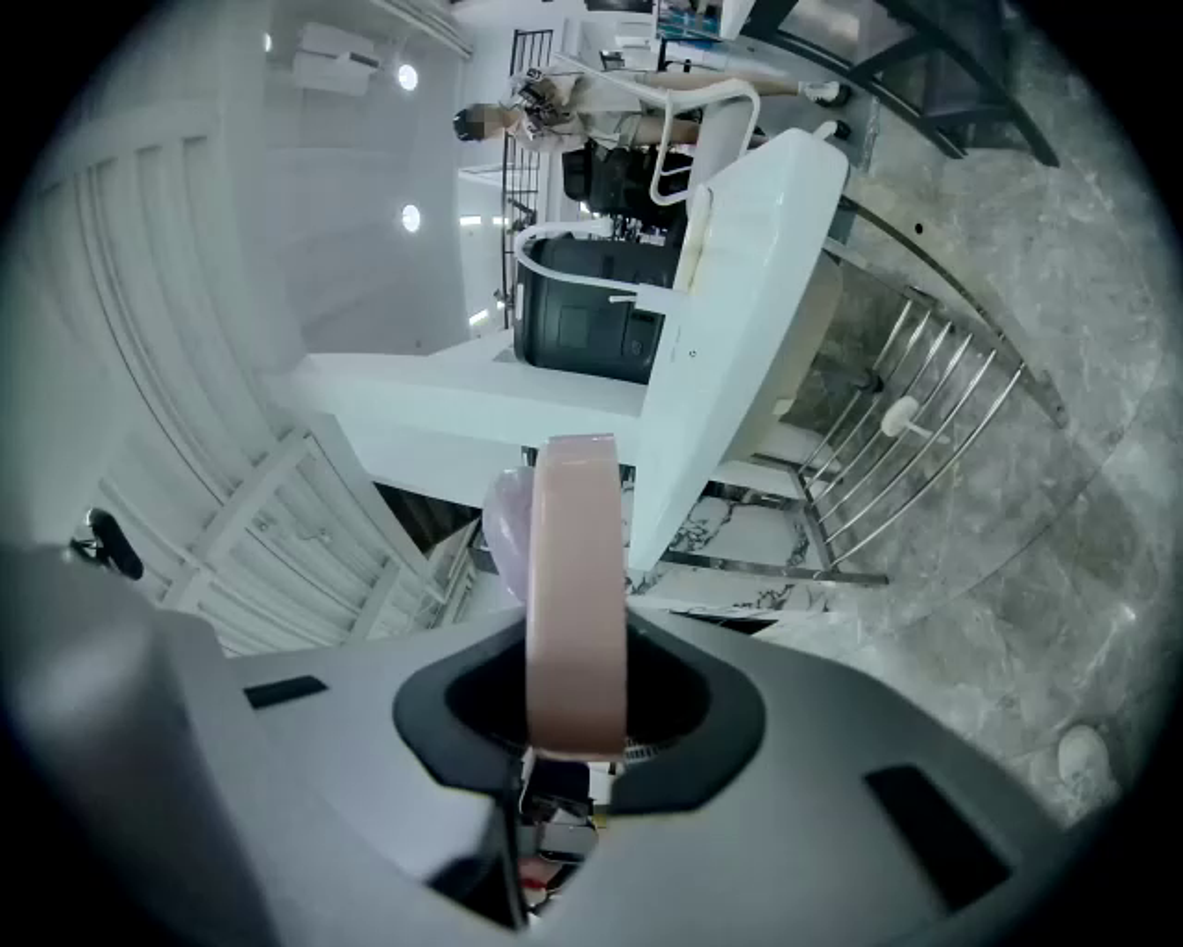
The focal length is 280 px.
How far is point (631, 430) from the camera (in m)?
0.904
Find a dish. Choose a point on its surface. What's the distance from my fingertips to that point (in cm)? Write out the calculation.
Where the fingertips would meet: at (576, 607), depth ≈ 10.7 cm
Dish: at (575, 557), depth ≈ 8.5 cm
Forward = object depth − fingertip depth = 8.5 − 10.7 = -2.2 cm
Right of the fingertips ≈ 0.1 cm
Down from the fingertips ≈ -2.8 cm
Distance = √(forward² + right² + down²) = √((-2.2)² + 0.1² + (-2.8)²) = 3.6 cm
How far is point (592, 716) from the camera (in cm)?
6.6
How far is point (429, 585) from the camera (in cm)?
314.1
